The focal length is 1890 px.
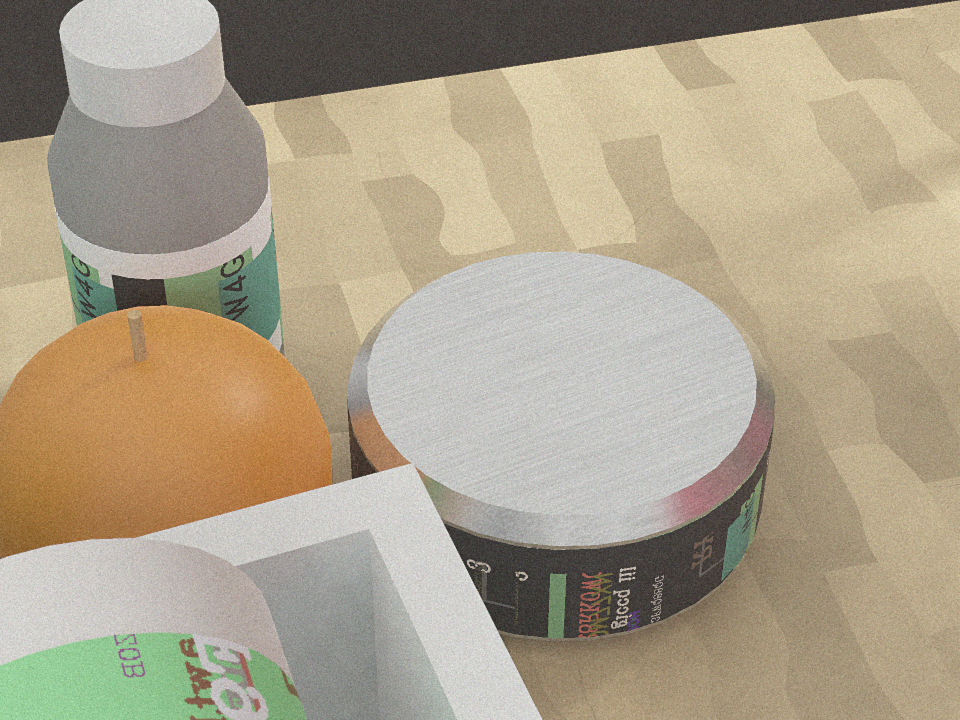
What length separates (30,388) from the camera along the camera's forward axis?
0.34 m

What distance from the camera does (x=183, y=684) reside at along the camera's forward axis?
0.23 m

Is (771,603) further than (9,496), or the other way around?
(771,603)

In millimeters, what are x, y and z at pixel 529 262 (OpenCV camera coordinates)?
(10, -21, 400)

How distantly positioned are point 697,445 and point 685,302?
0.04 m

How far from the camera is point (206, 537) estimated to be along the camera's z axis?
0.29 metres

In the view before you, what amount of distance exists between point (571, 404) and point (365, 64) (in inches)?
13.90

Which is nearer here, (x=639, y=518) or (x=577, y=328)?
(x=639, y=518)

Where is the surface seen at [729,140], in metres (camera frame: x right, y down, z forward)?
(0.065, -0.057, 0.493)

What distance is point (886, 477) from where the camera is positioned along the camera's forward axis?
0.40 m

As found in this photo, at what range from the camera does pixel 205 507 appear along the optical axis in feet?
1.08

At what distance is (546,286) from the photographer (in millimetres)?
394

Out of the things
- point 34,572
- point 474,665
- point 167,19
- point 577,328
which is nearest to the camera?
point 34,572

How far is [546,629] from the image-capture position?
1.184 ft

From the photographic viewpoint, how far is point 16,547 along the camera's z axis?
33.8 cm

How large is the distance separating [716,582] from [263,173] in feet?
0.40

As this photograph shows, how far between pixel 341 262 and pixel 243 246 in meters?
0.08
